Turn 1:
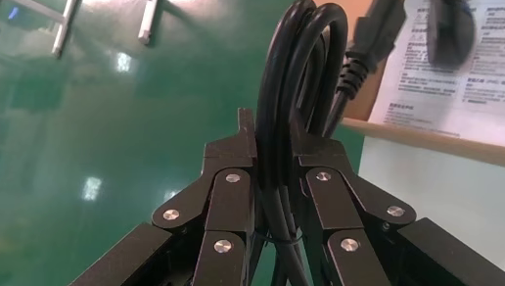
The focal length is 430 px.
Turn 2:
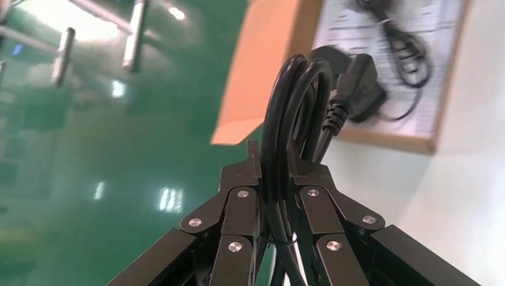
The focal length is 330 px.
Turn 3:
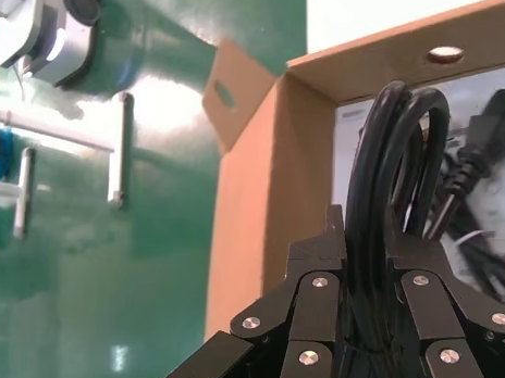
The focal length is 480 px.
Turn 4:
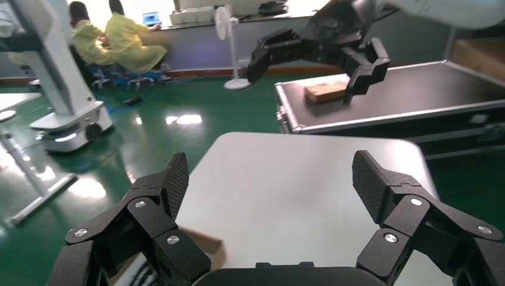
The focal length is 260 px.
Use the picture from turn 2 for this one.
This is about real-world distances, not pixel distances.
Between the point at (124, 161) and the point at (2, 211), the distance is 1.34 m.
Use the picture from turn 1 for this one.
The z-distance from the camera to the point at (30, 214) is 2.33 m.
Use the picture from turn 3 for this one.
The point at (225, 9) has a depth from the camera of 1.81 m.
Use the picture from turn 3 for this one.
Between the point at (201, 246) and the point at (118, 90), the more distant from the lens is the point at (118, 90).
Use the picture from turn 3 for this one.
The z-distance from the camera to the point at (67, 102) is 2.46 m.
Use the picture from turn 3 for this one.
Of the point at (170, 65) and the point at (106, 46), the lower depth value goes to the point at (170, 65).
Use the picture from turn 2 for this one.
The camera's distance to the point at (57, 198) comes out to 2.12 m.
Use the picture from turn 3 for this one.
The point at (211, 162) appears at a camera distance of 1.68 m.
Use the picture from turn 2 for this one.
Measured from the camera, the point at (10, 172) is 2.51 m away.
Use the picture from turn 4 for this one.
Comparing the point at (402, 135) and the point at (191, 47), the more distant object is the point at (191, 47).
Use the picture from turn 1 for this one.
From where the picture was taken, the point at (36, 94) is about 2.62 m away.
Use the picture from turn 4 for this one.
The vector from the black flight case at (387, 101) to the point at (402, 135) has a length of 0.22 m.
